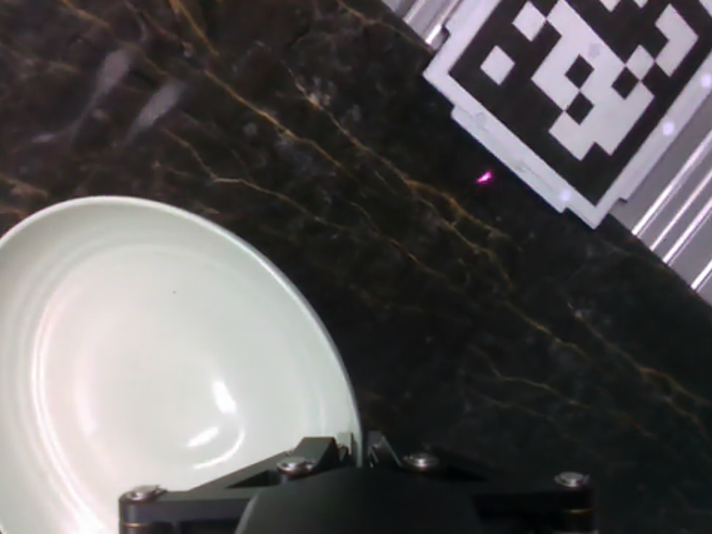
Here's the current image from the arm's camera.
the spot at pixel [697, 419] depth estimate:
57.0 centimeters
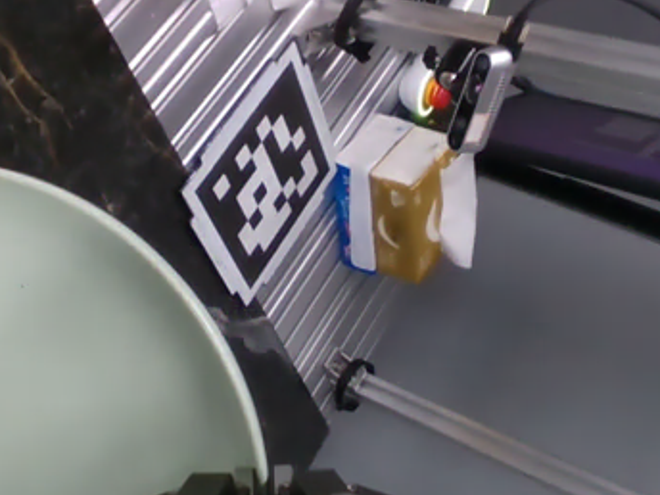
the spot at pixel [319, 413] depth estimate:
101.5 centimeters
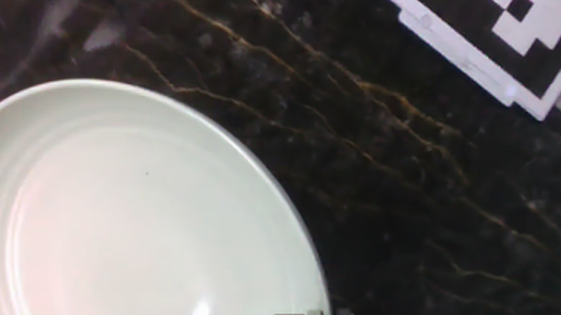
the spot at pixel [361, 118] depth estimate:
44.3 centimeters
